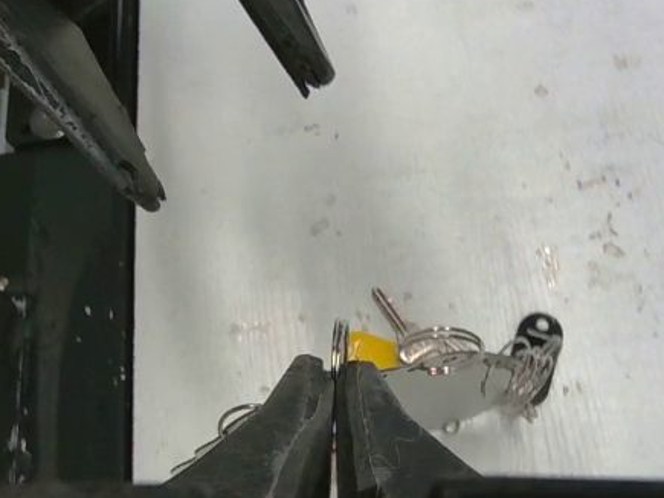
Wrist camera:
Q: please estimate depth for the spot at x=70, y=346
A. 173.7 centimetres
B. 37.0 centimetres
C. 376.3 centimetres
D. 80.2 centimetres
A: B. 37.0 centimetres
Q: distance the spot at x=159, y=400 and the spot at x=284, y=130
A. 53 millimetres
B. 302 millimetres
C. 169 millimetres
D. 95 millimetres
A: C. 169 millimetres
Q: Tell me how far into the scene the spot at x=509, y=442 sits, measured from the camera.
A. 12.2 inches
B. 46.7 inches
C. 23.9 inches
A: A. 12.2 inches
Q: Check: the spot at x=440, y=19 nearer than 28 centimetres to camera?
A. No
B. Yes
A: A. No
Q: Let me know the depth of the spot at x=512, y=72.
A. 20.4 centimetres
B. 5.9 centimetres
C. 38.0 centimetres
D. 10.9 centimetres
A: C. 38.0 centimetres
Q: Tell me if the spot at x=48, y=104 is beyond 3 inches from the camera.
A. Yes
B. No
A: A. Yes
